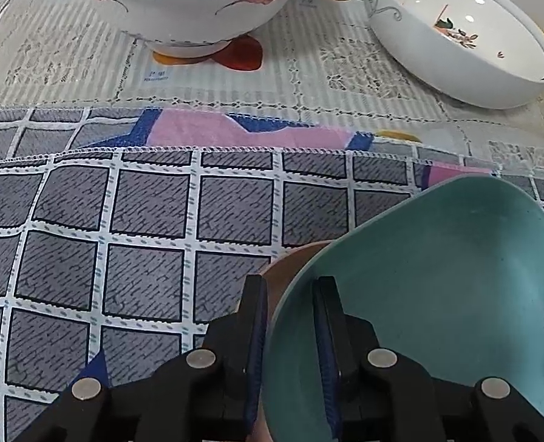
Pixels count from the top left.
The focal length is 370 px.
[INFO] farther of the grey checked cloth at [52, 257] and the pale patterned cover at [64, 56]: pale patterned cover
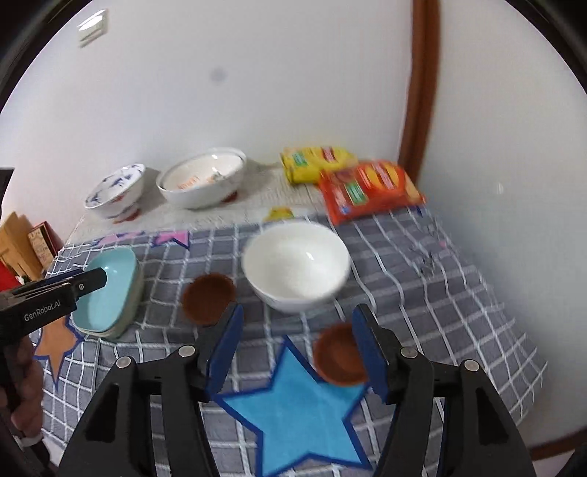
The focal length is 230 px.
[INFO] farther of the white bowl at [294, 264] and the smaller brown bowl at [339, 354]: white bowl
